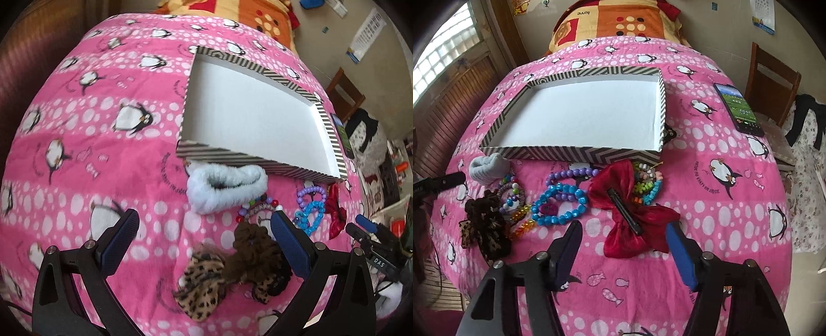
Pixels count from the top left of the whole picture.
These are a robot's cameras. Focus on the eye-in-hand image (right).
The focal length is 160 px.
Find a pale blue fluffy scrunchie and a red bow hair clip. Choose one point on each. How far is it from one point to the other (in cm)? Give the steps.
Pale blue fluffy scrunchie: at (488, 166), depth: about 18.1 cm
Red bow hair clip: at (627, 214), depth: about 15.3 cm
Offset across the image: about 21.8 cm
Depth offset = 18.1 - 15.3 = 2.8 cm
Straight-line distance = sqrt(offset across the image^2 + depth offset^2) = sqrt(21.8^2 + 2.8^2) = 22.0 cm
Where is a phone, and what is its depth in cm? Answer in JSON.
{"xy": [739, 108], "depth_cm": 23.7}
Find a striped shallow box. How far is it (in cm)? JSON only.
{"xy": [573, 151], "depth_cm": 18.6}
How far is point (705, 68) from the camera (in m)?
0.296
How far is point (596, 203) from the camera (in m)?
0.175
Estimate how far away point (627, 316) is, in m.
0.124
